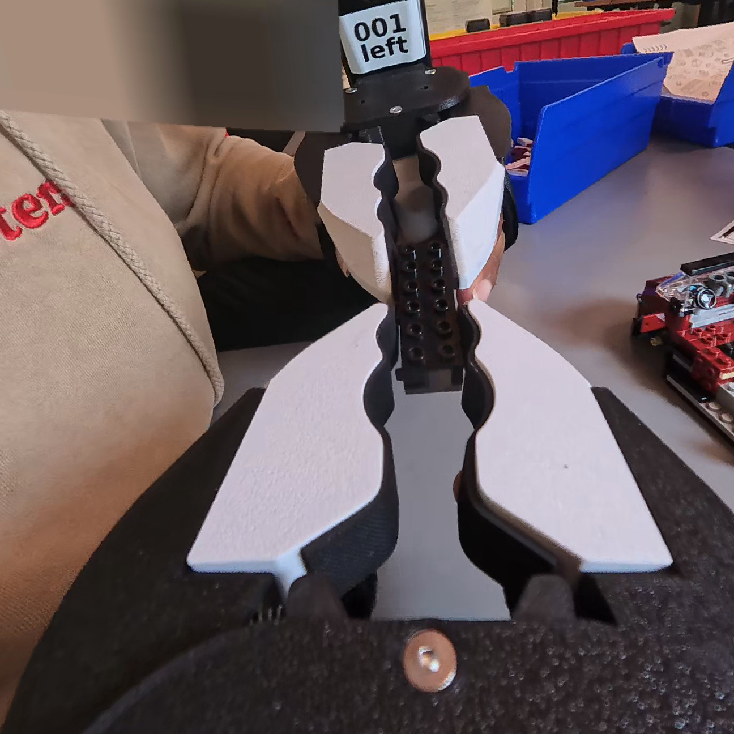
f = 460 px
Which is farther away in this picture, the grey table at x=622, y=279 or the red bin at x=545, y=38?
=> Of the grey table at x=622, y=279 and the red bin at x=545, y=38, the more distant from the viewpoint is the red bin.
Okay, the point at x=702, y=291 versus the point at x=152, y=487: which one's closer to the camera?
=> Checking the point at x=702, y=291 against the point at x=152, y=487, the one with less depth is the point at x=152, y=487.
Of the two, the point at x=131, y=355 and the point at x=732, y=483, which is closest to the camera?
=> Between the point at x=131, y=355 and the point at x=732, y=483, the one closer to the camera is the point at x=732, y=483.
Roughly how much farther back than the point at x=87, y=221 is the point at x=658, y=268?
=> The depth of the point at x=658, y=268 exceeds that of the point at x=87, y=221 by 87 millimetres.
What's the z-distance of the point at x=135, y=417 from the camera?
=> From the lens, the point at x=135, y=417 is about 229 millimetres away.
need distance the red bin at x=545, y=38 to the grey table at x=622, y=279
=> The distance separating the red bin at x=545, y=38 and the grey table at x=622, y=279 is roughly 571 millimetres.
